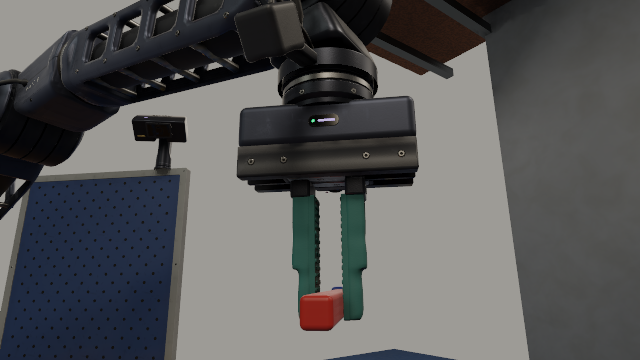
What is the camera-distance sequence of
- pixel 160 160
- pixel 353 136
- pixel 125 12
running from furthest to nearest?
pixel 160 160 → pixel 125 12 → pixel 353 136

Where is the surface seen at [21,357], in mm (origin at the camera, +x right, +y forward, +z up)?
(-859, 1110, -511)

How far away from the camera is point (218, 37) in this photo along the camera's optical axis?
0.33 m

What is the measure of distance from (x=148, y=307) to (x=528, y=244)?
14.205ft

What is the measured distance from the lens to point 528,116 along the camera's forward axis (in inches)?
179.29

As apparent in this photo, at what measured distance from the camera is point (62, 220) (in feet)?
3.94

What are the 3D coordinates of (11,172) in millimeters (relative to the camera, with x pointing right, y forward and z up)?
(-459, 574, 11)

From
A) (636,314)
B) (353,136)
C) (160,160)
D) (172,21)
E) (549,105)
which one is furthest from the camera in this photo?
(549,105)

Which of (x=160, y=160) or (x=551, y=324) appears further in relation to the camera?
(x=551, y=324)

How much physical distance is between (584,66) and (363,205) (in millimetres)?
4972

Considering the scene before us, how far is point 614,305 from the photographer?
3.63 m

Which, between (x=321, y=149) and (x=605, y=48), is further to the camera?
(x=605, y=48)

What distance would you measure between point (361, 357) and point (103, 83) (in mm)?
5943

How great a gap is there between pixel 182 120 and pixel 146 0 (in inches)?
32.19

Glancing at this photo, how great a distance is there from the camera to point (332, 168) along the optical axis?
23.1 cm

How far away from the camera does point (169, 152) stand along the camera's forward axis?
119.9cm

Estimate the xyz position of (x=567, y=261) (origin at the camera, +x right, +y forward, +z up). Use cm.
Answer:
(257.1, 400.4, -84.7)

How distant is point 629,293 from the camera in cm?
355.7

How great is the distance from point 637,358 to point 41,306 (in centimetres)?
449.6

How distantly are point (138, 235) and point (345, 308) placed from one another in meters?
1.09

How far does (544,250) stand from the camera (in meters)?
4.20

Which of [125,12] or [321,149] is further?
[125,12]

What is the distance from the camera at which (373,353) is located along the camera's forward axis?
596.0cm
